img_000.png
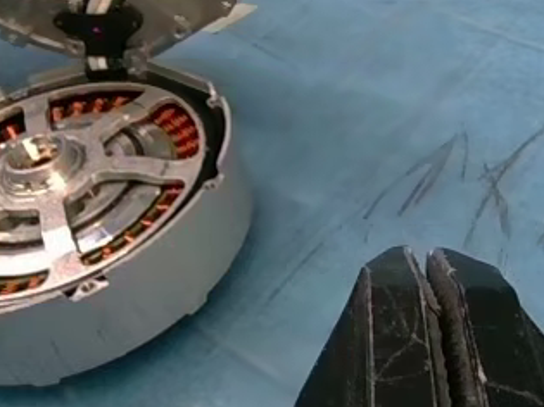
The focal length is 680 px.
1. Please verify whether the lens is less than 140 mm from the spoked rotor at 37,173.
No
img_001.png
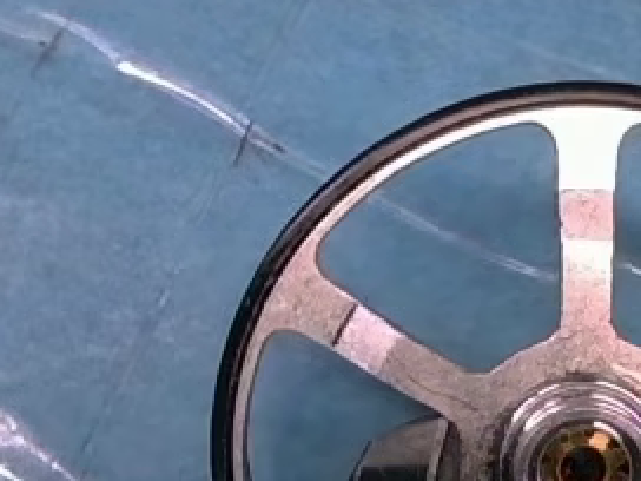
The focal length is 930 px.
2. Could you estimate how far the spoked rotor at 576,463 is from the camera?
About 93 mm
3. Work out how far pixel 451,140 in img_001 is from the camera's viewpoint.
About 98 mm
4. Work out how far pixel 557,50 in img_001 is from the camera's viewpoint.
About 155 mm
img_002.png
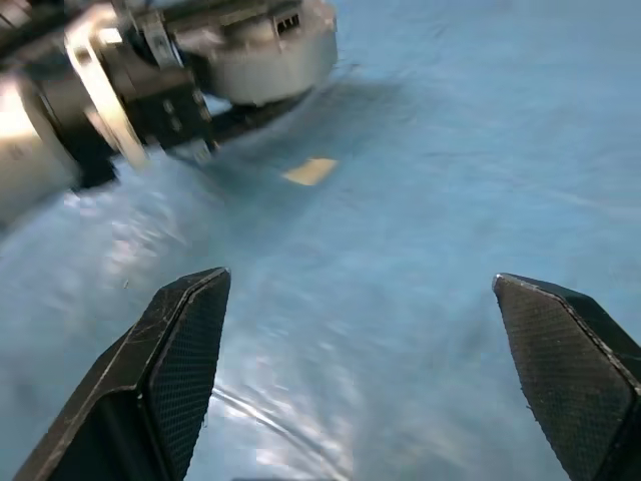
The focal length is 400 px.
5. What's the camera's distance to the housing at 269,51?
About 202 mm
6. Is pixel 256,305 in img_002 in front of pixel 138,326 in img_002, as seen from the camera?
No
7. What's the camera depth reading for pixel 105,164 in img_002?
About 196 mm
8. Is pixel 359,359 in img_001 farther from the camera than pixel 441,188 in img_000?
No
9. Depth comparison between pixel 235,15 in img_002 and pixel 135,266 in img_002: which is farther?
Pixel 135,266 in img_002
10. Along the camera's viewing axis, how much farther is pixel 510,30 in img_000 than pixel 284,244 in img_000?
About 56 mm
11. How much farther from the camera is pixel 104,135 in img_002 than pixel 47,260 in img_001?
37 mm
